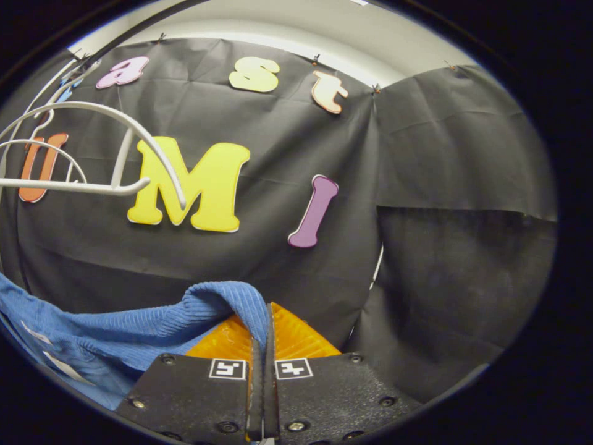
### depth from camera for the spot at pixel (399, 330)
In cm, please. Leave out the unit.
65.9

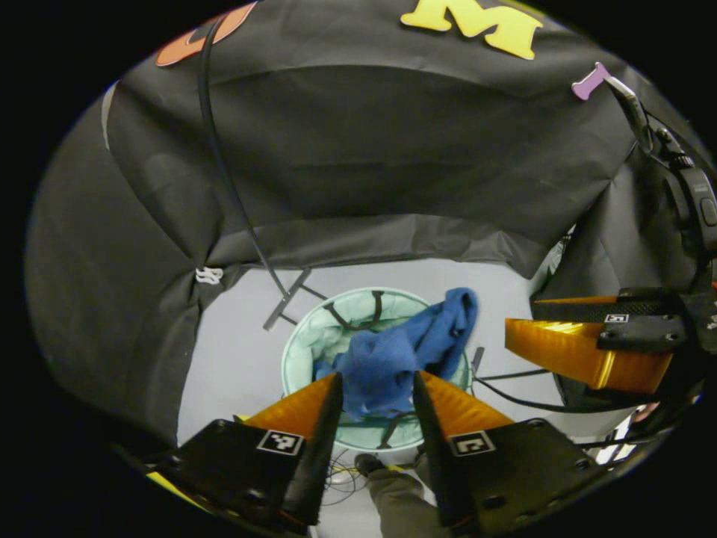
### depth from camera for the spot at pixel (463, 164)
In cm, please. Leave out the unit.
54.2

